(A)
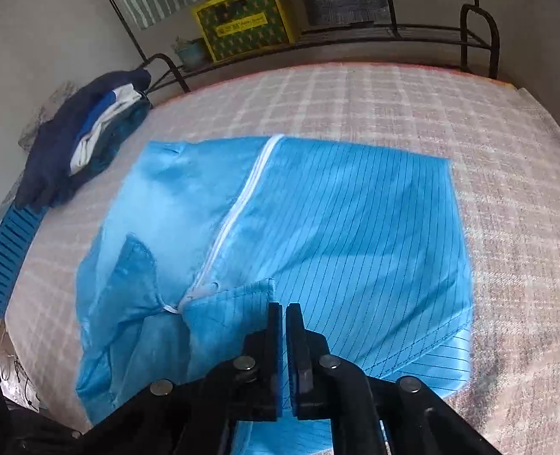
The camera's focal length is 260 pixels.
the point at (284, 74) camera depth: 43.0 cm
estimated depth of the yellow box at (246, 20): 71.8 cm
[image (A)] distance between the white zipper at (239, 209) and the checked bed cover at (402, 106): 26.1 cm
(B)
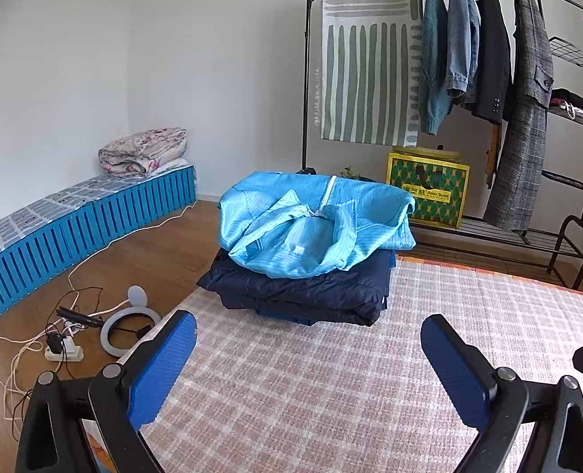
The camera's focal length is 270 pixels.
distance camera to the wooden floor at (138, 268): 122.0 cm
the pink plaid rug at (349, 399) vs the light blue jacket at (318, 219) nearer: the pink plaid rug
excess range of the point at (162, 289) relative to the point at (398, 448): 83.9 cm
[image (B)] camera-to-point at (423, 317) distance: 43.5 cm
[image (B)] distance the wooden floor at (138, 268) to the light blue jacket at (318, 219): 115.3 cm
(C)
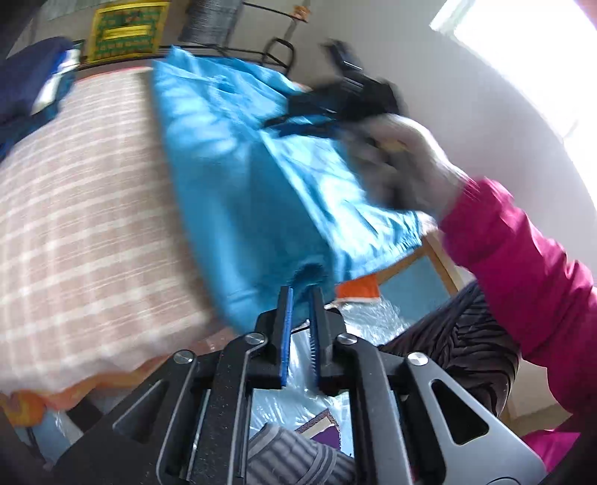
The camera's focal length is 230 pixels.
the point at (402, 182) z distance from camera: 20.1 cm
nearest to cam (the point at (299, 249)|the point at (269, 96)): the point at (299, 249)
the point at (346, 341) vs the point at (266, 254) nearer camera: the point at (346, 341)
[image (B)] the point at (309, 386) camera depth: 33.6 cm
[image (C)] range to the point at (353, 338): 7.6 cm
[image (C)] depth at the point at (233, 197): 25.2 cm
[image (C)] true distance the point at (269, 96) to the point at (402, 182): 43.5 cm
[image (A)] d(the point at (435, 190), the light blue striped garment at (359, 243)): 7.6 cm
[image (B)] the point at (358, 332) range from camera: 42.3 cm
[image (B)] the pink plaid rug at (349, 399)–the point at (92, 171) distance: 270.1 cm
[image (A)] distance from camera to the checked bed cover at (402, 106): 29.6 cm
